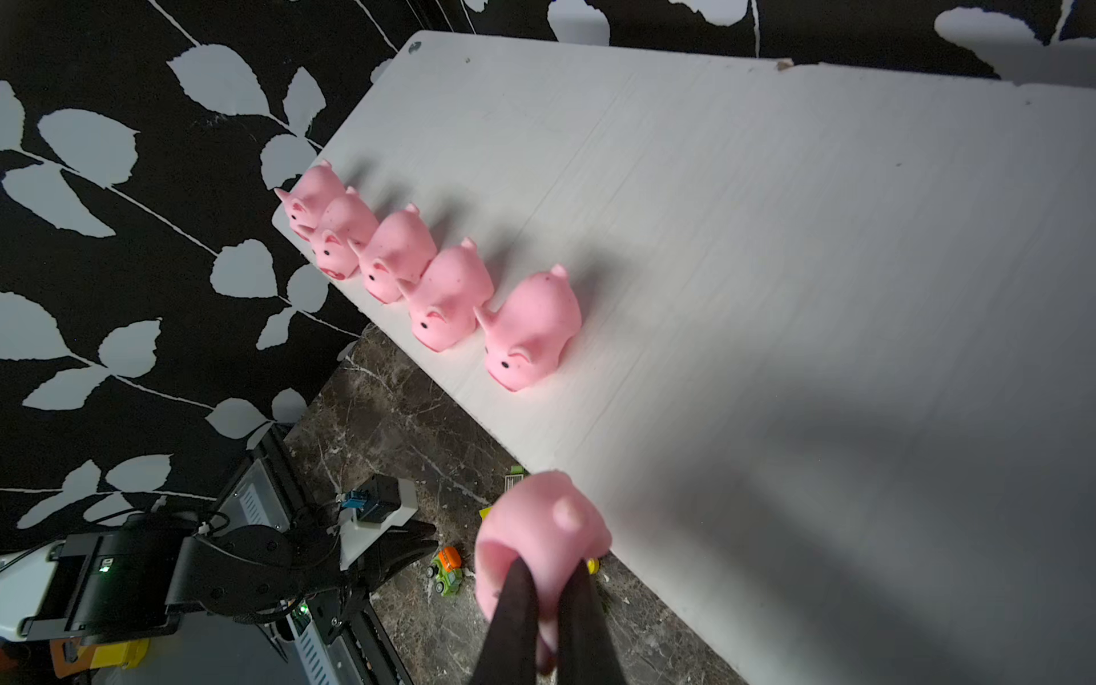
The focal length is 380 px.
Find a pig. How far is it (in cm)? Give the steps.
Position in the image: (534, 324)
Opposite edges: (486, 355), (577, 304)
Span in the image = √((577 - 486)² + (355 - 304)²) = 104 px
True span ≈ 4.0 cm
Depth = focal length × true span / span in the image = 380 × 4.0 / 104 = 14.6 cm
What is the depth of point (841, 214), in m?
0.136
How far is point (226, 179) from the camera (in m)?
0.565
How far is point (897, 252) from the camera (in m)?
0.125
